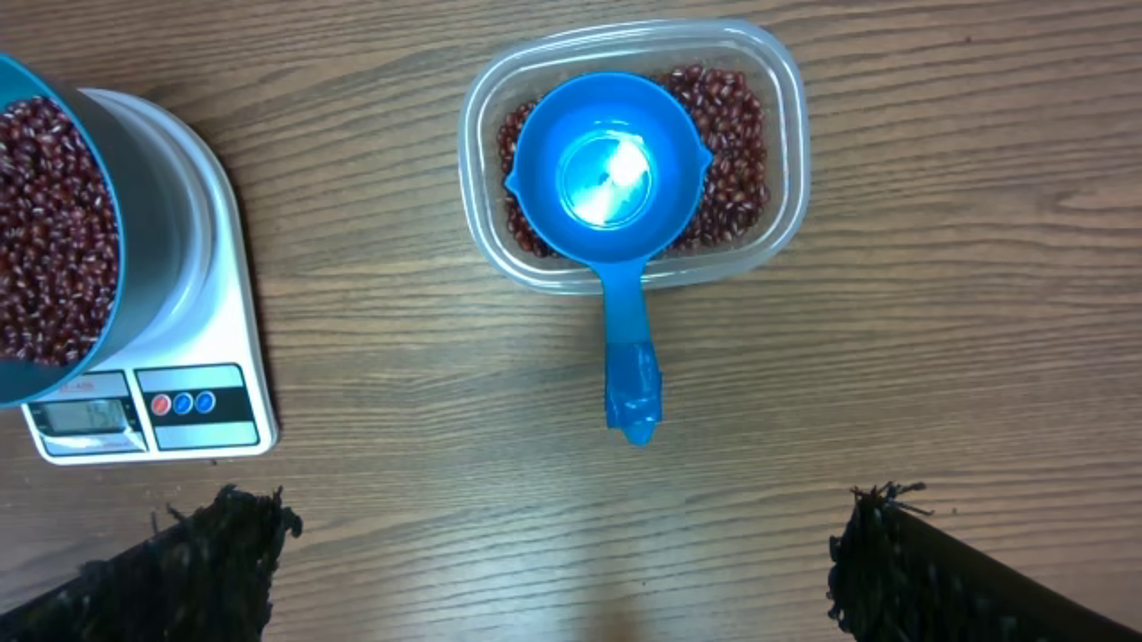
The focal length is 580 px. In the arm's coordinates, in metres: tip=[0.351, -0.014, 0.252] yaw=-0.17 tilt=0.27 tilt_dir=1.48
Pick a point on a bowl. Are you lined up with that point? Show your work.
Bowl: at (639, 47)
Spot straight below the gripper: (578, 309)
Gap right in the image ≈ 0.028 m
Gap up in the image ≈ 0.131 m
Image right, in the arm's axes = (cos(yaw), sin(yaw)) = (cos(-0.17), sin(-0.17)) = (0.986, -0.169)
Image up, in the arm's axes = (-sin(yaw), cos(yaw)) = (0.169, 0.986)
Move = gap right · image right + gap up · image up = 0.028 · (0.986, -0.169) + 0.131 · (0.169, 0.986) = (0.050, 0.124) m
Goal = tip + move = (0.351, -0.014) + (0.050, 0.124) = (0.401, 0.110) m
Distance to move = √(0.050² + 0.124²) = 0.134 m
Lined up (within 0.02 m)? 0.134 ≥ 0.02, so no
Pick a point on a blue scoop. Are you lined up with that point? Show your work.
Blue scoop: at (612, 157)
Spot straight below the gripper: (578, 309)
Gap right in the image ≈ 0.018 m
Gap up in the image ≈ 0.085 m
Image right, in the arm's axes = (cos(yaw), sin(yaw)) = (cos(-0.17), sin(-0.17)) = (0.986, -0.169)
Image up, in the arm's axes = (-sin(yaw), cos(yaw)) = (0.169, 0.986)
Move = gap right · image right + gap up · image up = 0.018 · (0.986, -0.169) + 0.085 · (0.169, 0.986) = (0.032, 0.081) m
Goal = tip + move = (0.351, -0.014) + (0.032, 0.081) = (0.383, 0.067) m
Distance to move = √(0.032² + 0.081²) = 0.087 m
Lined up (within 0.02 m)? 0.087 ≥ 0.02, so no
